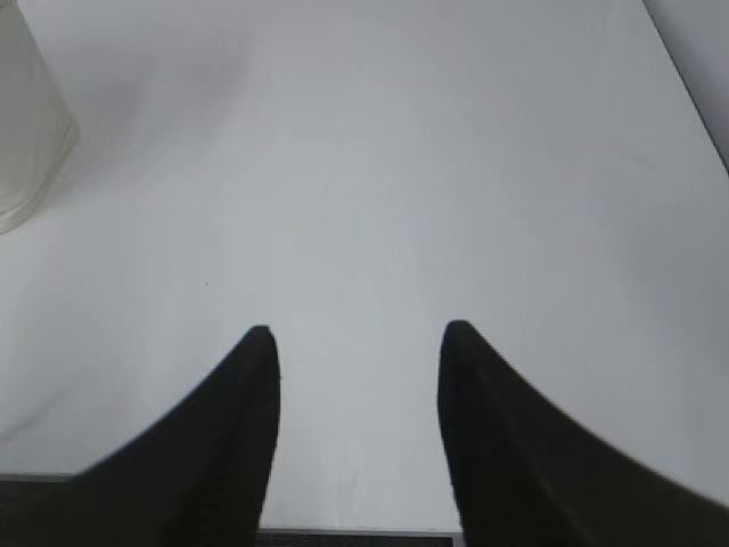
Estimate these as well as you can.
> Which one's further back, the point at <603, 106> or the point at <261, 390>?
The point at <603, 106>.
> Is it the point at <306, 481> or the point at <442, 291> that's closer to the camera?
The point at <306, 481>.
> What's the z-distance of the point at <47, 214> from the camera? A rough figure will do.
41cm.
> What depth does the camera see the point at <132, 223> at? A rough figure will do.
41cm.
